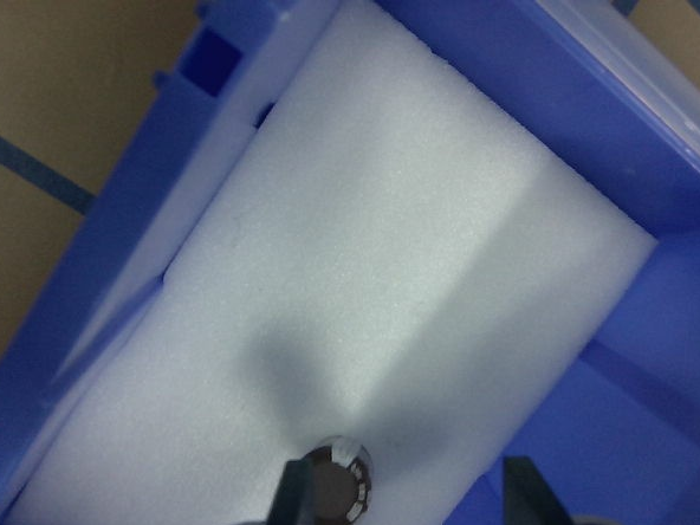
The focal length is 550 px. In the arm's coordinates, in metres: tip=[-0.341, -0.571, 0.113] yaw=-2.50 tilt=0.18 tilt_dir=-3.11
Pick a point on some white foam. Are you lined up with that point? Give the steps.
White foam: at (375, 296)
Going straight down, the gripper lands at: (362, 374)
Error right in the picture ~ 0.006 m
Error up in the picture ~ 0.037 m
Picture right, in the arm's axes = (cos(yaw), sin(yaw)) = (cos(-2.50), sin(-2.50)) = (-0.801, -0.598)
Picture up, in the arm's axes = (-sin(yaw), cos(yaw)) = (0.598, -0.801)
Move = error right * picture right + error up * picture up = 0.006 * (-0.801, -0.598) + 0.037 * (0.598, -0.801) = (0.017, -0.033) m
Goal = tip + move = (-0.341, -0.571) + (0.017, -0.033) = (-0.324, -0.604) m
Length of the move = sqrt(0.017**2 + (-0.033)**2) = 0.037 m
Lined up (within 0.02 m)? 0.037 >= 0.02, so no
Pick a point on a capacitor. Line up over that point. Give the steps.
Capacitor: at (339, 485)
Going straight down, the gripper lands at: (362, 374)
Error right in the picture ~ -0.021 m
Error up in the picture ~ 0.013 m, ignoring height (the point only appears below the landing spot because of the viewpoint)
Picture right, in the arm's axes = (cos(yaw), sin(yaw)) = (cos(-2.50), sin(-2.50)) = (-0.801, -0.598)
Picture up, in the arm's axes = (-sin(yaw), cos(yaw)) = (0.598, -0.801)
Move = error right * picture right + error up * picture up = -0.021 * (-0.801, -0.598) + 0.013 * (0.598, -0.801) = (0.025, 0.002) m
Goal = tip + move = (-0.341, -0.571) + (0.025, 0.002) = (-0.316, -0.569) m
Length of the move = sqrt(0.025**2 + 0.002**2) = 0.025 m
Already lined up (within 0.02 m)? 0.025 >= 0.02, so no
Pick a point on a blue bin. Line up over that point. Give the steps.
Blue bin: at (647, 142)
Going straight down, the gripper lands at: (362, 374)
Error right in the picture ~ 0.098 m
Error up in the picture ~ 0.099 m
Picture right, in the arm's axes = (cos(yaw), sin(yaw)) = (cos(-2.50), sin(-2.50)) = (-0.801, -0.598)
Picture up, in the arm's axes = (-sin(yaw), cos(yaw)) = (0.598, -0.801)
Move = error right * picture right + error up * picture up = 0.098 * (-0.801, -0.598) + 0.099 * (0.598, -0.801) = (-0.019, -0.138) m
Goal = tip + move = (-0.341, -0.571) + (-0.019, -0.138) = (-0.360, -0.709) m
Length of the move = sqrt((-0.019)**2 + (-0.138)**2) = 0.139 m
Already lined up (within 0.02 m)? 0.139 >= 0.02, so no
